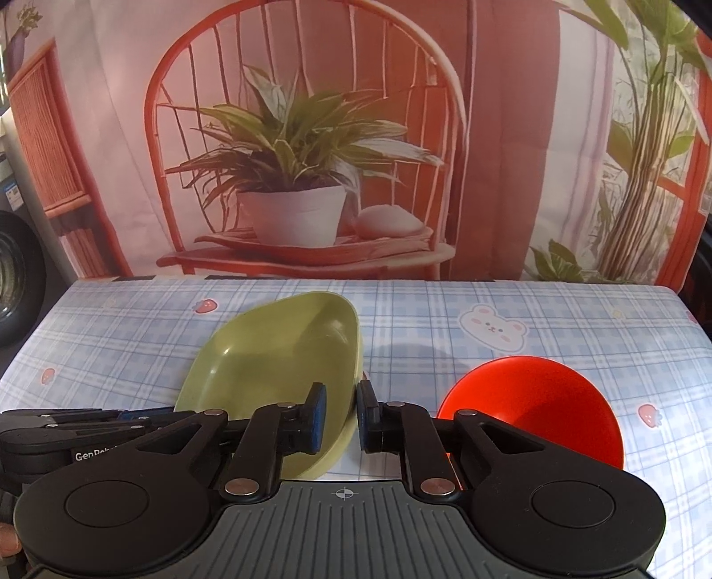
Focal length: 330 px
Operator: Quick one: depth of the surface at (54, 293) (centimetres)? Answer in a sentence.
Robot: In this image, the depth of the surface at (54, 293) is roughly 101cm.
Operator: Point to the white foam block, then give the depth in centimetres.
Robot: No white foam block in view, so I can't say.
